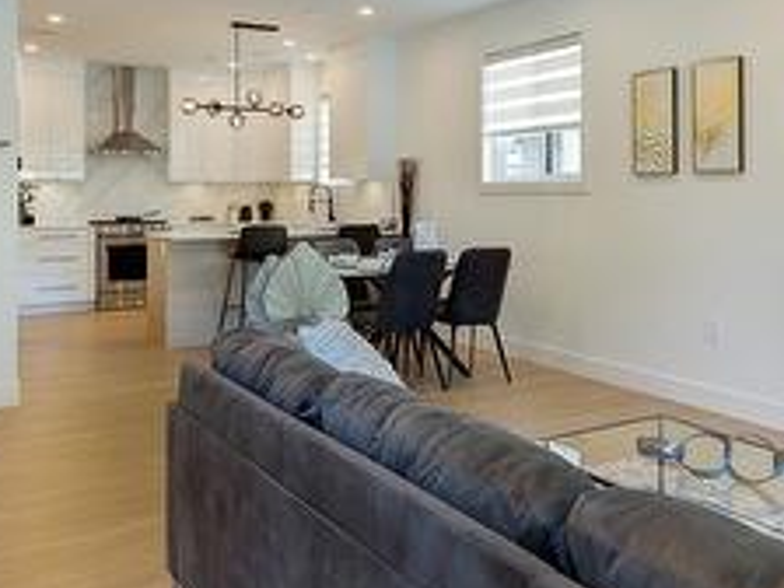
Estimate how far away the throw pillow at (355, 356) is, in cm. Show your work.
Endpoints: (301, 326), (402, 384)
True size ≈ 37.5 cm
Size in pixels = √((402 − 301)² + (384 − 326)²) = 116 px
Focal length ≈ 880 px
Distance from the camera = focal length × true size ÷ size in pixels = 880 × 37.5 ÷ 116 = 284.5 cm
